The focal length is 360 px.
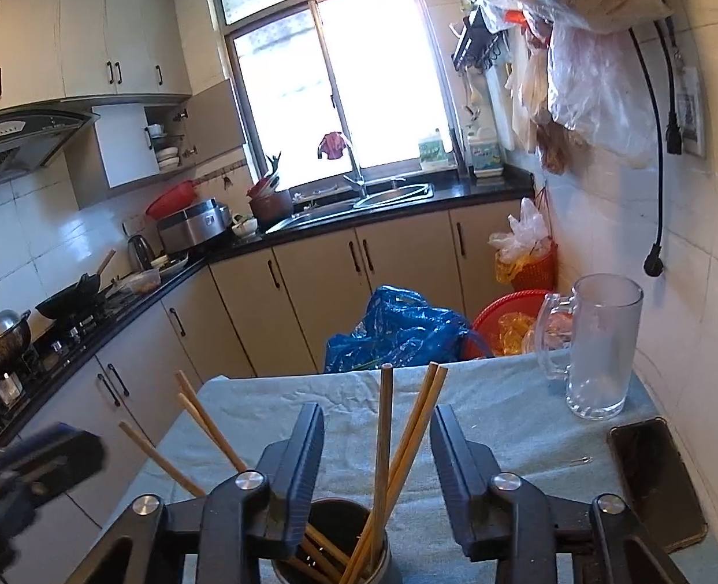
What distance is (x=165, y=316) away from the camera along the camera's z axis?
1.251 metres

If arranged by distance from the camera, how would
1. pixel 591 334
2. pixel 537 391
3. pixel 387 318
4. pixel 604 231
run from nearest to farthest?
pixel 591 334 → pixel 537 391 → pixel 604 231 → pixel 387 318

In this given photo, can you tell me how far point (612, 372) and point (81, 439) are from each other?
43.7 cm

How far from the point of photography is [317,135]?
6.124 ft

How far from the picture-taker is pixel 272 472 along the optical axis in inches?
3.22

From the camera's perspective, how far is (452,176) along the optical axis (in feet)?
5.609

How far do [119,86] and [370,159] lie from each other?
1.395 meters

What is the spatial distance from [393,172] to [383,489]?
1.843 m

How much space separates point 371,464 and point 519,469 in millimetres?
165

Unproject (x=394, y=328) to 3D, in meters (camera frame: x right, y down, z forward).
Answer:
(0.087, 0.089, 0.860)

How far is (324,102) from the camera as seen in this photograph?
70.32 inches

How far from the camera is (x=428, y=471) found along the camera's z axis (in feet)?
1.105

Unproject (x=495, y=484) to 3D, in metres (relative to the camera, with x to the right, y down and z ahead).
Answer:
(0.032, 0.045, 0.071)

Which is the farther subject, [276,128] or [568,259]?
[276,128]

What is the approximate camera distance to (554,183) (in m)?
0.931

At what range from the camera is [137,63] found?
1268mm

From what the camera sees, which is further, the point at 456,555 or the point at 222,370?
the point at 222,370
